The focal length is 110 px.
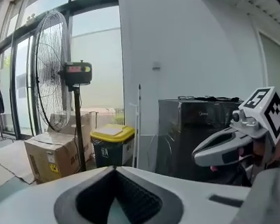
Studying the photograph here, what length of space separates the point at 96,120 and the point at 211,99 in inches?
48.85

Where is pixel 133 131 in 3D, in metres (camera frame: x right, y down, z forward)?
(-0.058, 0.197, 1.041)

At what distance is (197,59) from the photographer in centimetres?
118.1

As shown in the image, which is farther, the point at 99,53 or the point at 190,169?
the point at 99,53

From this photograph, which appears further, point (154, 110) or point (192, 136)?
point (154, 110)

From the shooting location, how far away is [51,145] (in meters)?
0.680

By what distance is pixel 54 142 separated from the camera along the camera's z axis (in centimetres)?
73.9

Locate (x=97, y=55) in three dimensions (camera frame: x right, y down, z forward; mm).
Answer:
(-601, -861, 1395)

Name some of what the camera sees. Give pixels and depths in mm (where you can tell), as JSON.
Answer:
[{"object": "bin", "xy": [113, 145], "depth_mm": 825}, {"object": "box", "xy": [54, 154], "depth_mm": 623}, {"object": "fan", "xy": [51, 71]}]

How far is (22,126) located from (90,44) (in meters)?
2.242

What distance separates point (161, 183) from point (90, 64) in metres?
0.731

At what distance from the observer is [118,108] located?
1.466 metres

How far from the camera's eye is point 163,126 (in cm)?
81.7

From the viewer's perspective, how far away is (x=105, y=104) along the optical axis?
1.460 metres

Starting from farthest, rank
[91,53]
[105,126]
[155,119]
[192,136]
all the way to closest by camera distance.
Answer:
[91,53] → [155,119] → [105,126] → [192,136]

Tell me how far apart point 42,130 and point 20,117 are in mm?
771

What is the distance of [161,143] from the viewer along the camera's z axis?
0.866m

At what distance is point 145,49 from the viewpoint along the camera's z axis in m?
1.139
